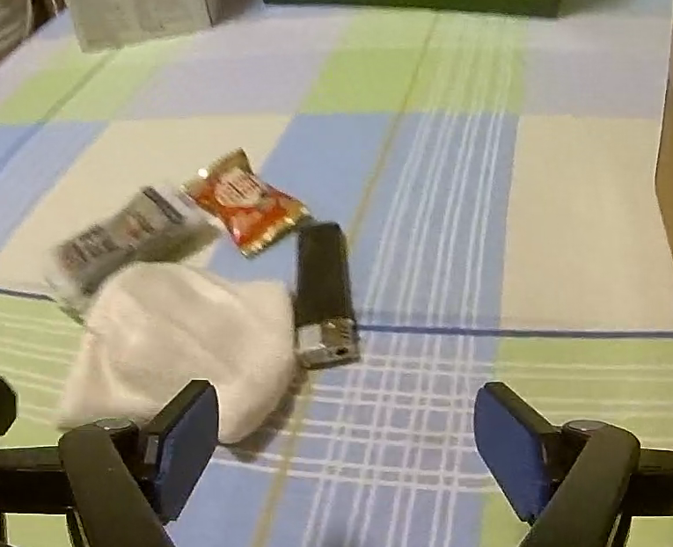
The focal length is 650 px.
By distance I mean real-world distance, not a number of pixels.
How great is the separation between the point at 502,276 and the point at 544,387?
65 millimetres

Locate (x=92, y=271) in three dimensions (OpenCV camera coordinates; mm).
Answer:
(-123, 0, 318)

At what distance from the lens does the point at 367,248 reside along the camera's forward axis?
1.096ft

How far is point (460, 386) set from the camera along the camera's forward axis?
26.5 centimetres

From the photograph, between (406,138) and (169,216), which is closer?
(169,216)

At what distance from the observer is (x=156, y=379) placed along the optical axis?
0.246 metres

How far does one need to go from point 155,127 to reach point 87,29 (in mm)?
199

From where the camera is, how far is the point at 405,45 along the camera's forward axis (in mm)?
493

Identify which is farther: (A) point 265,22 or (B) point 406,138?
(A) point 265,22

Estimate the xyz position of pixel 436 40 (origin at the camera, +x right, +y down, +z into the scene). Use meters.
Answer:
(0.079, -0.182, 0.491)

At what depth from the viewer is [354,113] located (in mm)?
429

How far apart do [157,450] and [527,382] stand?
7.78 inches

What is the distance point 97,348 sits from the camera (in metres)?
0.252

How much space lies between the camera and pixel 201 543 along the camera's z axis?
0.229m

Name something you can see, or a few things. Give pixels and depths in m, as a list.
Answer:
- red snack packet (245, 199): 0.353 m
- checked desk (434, 122): 0.408 m
- black lighter (325, 297): 0.301 m
- grey sachets (120, 246): 0.326 m

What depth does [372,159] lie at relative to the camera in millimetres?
387

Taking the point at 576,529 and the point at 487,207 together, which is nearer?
the point at 576,529

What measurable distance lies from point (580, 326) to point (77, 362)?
21.2cm
